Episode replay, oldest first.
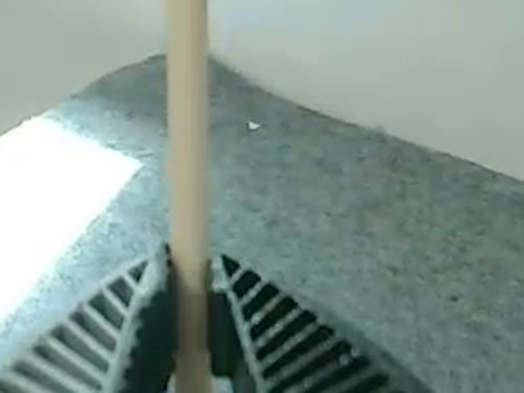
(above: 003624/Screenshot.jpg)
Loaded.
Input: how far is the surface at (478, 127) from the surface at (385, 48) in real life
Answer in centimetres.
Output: 7.6
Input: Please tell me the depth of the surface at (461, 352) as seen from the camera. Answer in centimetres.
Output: 38.3
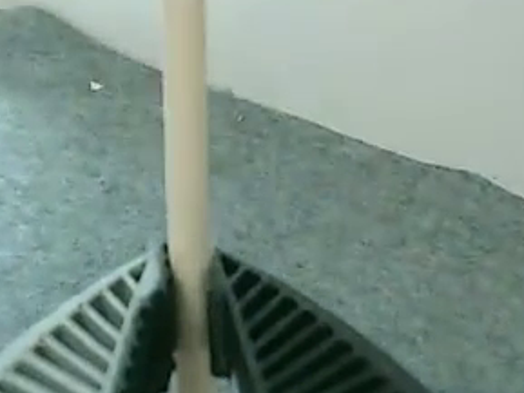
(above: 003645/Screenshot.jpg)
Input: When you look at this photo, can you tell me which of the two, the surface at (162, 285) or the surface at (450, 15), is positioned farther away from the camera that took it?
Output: surface at (450, 15)
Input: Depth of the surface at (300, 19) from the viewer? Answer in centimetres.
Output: 48.5
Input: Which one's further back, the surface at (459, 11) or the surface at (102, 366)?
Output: surface at (459, 11)
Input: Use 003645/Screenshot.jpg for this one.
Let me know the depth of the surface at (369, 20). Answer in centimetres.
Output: 46.5
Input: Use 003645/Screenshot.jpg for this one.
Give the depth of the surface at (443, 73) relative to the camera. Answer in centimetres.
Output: 46.5
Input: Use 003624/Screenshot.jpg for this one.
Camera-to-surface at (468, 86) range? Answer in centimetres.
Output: 49.9
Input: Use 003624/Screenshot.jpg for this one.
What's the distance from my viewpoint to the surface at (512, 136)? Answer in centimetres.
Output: 49.8
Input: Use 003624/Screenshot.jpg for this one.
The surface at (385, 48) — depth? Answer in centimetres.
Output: 51.9
